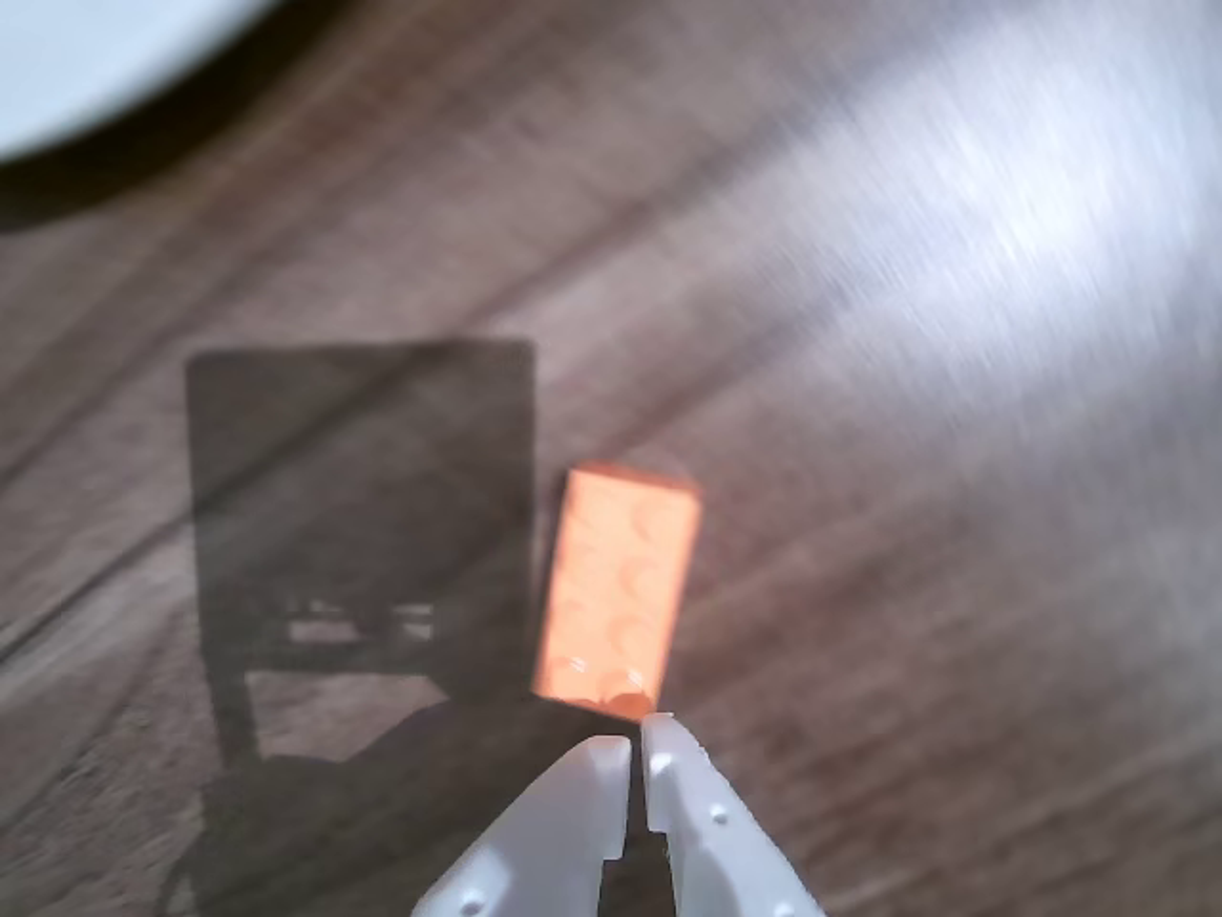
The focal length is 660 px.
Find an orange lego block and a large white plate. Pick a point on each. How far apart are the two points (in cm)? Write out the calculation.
Orange lego block: at (631, 524), depth ≈ 8.5 cm
Large white plate: at (83, 85), depth ≈ 8.8 cm
Difference across the image ≈ 9.4 cm
Depth difference = 8.8 − 8.5 = 0.3 cm
Straight-line distance = √(difference across the image² + depth difference²) = √(9.4² + 0.3²) = 9.4 cm
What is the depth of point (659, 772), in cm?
8.1
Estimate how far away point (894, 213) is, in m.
0.080
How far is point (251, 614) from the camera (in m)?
0.106
